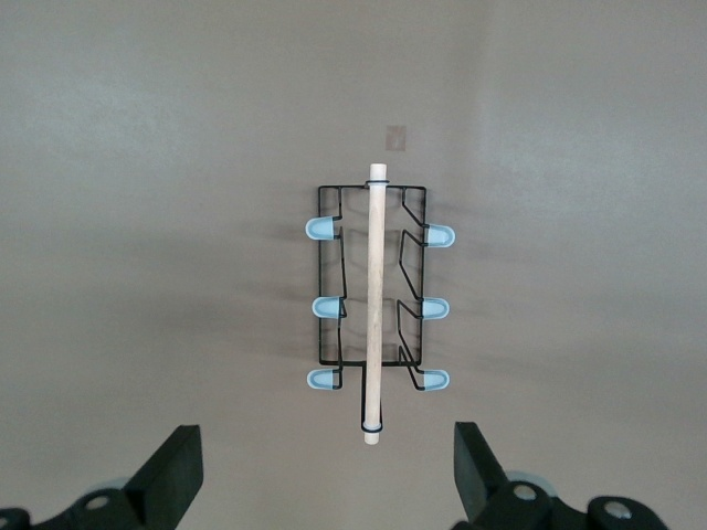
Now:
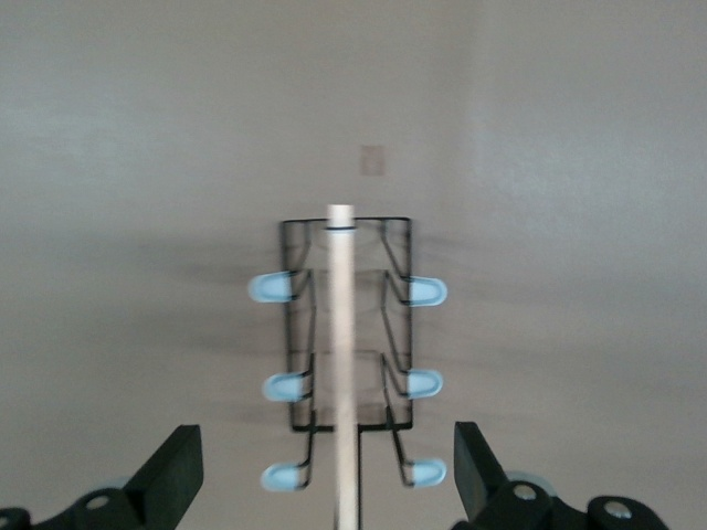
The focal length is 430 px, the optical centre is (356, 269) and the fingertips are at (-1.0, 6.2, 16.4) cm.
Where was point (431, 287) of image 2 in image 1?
[443, 233]
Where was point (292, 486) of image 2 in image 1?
[330, 384]
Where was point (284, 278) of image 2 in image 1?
[330, 220]
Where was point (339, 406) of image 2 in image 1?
[368, 334]
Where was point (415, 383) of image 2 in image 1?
[428, 308]
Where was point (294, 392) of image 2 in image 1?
[334, 311]
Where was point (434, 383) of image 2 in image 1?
[443, 308]
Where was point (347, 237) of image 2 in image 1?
[382, 189]
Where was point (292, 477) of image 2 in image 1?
[329, 378]
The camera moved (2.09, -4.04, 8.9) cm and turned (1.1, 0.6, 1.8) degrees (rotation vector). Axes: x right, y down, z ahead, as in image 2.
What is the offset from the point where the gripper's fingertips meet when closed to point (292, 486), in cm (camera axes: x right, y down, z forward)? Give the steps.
Same point in image 1: (330, 384)
Lens distortion: small
With the camera's turn undone = (330, 384) rotated by (-1.1, -0.6, -1.8) degrees = (329, 394)
Parallax in y = 394 - 486 = -92 px
Pixels from centre = 394 - 269 = 125 px
Depth = (focal length · move down - pixels from centre · move ahead) / parallax = (430 · (-4.04) - 125 · 8.9) / (-92) = (-1737.2 - 1112.5) / (-92) = -2849.7 / (-92) = 31.0 cm
Right of the camera ≈ -4.7 cm
Down from the camera ≈ 15.8 cm
Offset = (right, down, depth) - fingertips = (-4.7, 15.8, 31.0) - (-1.0, 6.2, 16.4) = (-3.7, 9.6, 14.6) cm
Would closing now pinch that exact spot? no
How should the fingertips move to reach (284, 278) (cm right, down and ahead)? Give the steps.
Same point in image 1: (330, 220)
Lens distortion: small
With the camera's turn undone = (330, 220) rotated by (-1.1, -0.6, -1.8) degrees = (324, 229)
Parallax in y = 229 - 278 = -49 px
Pixels from centre = 229 - 269 = -40 px
Depth = (focal length · move down - pixels from centre · move ahead) / parallax = (430 · (-4.04) - (-40) · 8.9) / (-49) = (-1737.2 - (-356)) / (-49) = -1381.2 / (-49) = 28.2 cm
Right of the camera = (x - centre x) · depth / focal length = (284 - 356) · 28.2 / 430 = -4.7 cm
Down from the camera = (y - centre y) · depth / focal length = (278 - 269) · 28.2 / 430 = 0.6 cm
Offset = (right, down, depth) - fingertips = (-4.7, 0.6, 28.2) - (-1.0, 6.2, 16.4) = (-3.7, -5.6, 11.8) cm
Would closing now pinch that exact spot? no
